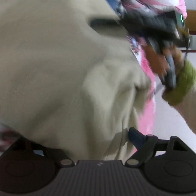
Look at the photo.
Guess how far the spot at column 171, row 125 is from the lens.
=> The depth is 49.9 in.
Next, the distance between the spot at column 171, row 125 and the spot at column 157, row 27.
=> Around 60.5 in.
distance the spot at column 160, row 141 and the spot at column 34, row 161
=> Looks like 3.8 in.
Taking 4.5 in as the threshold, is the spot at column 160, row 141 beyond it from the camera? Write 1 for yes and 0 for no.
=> 0
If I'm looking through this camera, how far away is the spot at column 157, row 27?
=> About 4.7 in.
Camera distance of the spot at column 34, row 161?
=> I'd estimate 2.1 in.
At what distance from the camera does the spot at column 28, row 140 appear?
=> That's 3.1 in.
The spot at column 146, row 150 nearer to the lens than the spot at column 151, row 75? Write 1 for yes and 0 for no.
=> 1
